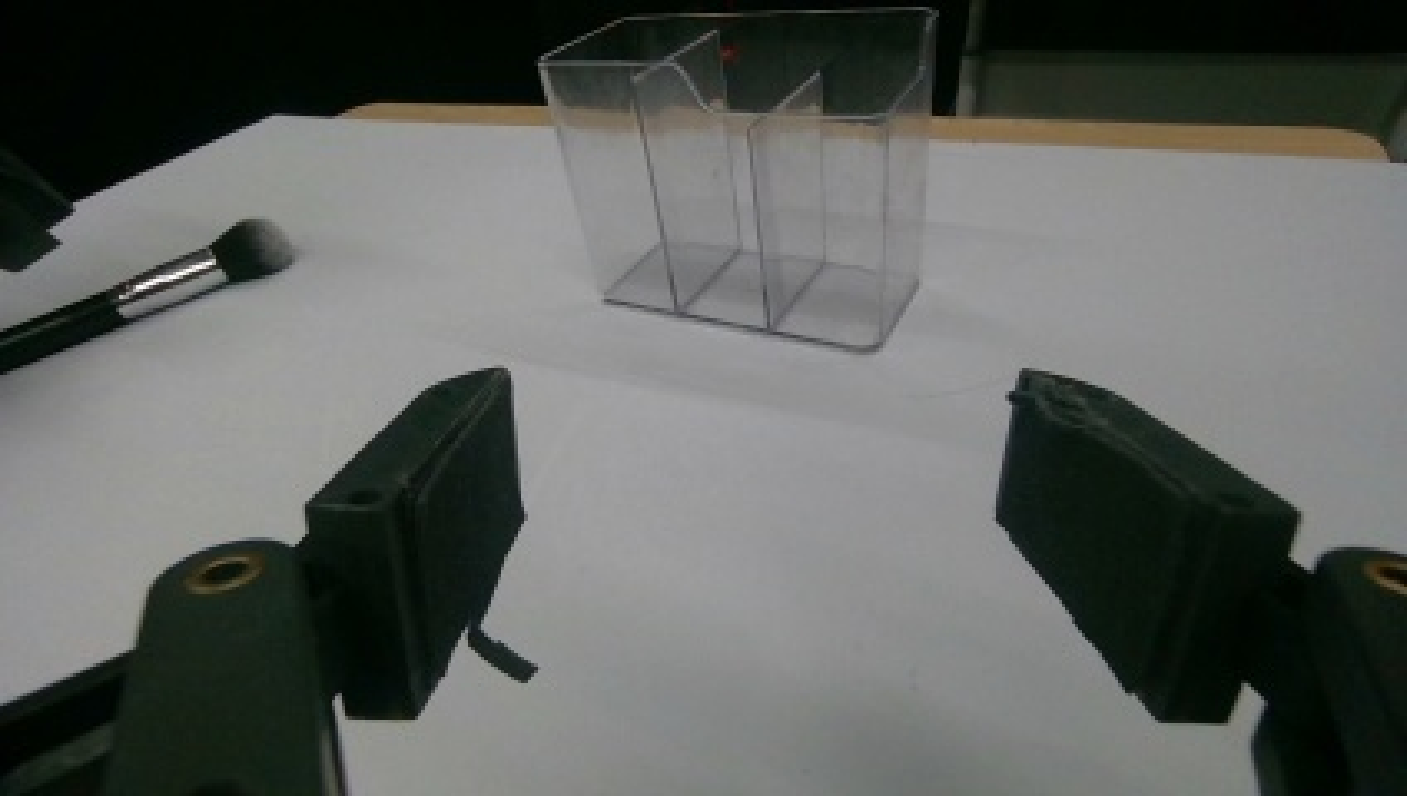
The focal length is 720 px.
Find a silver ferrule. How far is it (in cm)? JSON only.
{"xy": [177, 280], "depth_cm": 37.1}
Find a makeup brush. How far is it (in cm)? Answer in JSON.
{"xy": [250, 253], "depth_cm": 37.8}
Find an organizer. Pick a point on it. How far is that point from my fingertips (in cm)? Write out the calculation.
Where the fingertips would meet: pixel (759, 439), depth ≈ 11.2 cm
Organizer: pixel (741, 121), depth ≈ 22.6 cm
Ahead = object depth - fingertip depth = 22.6 - 11.2 = 11.4 cm
Right of the fingertips ≈ 0.4 cm
Down from the fingertips ≈ -9.3 cm
Total distance = √(ahead² + right² + down²) = √(11.4² + 0.4² + (-9.3)²) = 14.7 cm
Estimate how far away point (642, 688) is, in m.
0.174
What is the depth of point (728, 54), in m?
0.275
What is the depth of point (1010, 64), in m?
1.486
